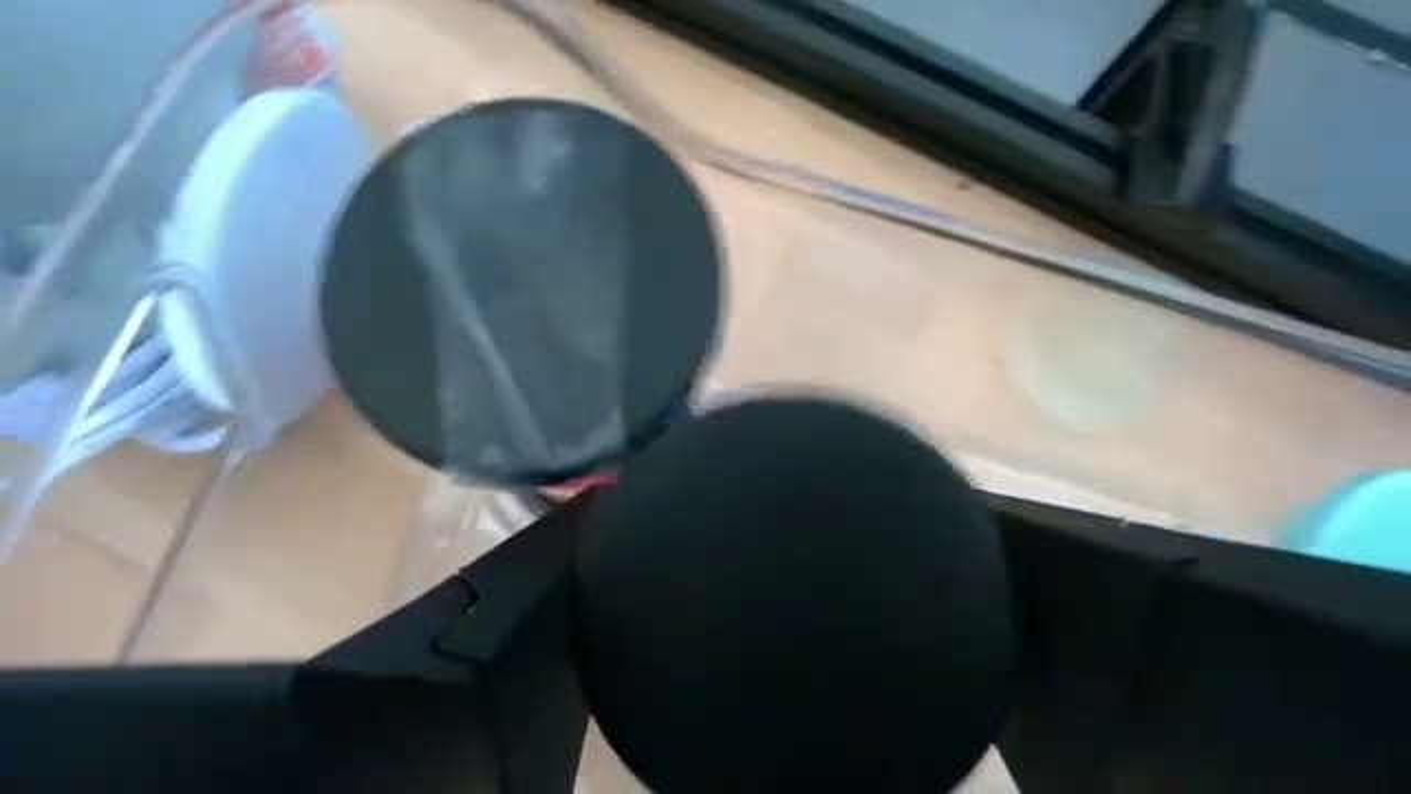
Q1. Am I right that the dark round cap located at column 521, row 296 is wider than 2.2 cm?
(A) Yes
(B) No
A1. A

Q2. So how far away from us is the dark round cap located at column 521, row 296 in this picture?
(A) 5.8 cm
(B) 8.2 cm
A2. B

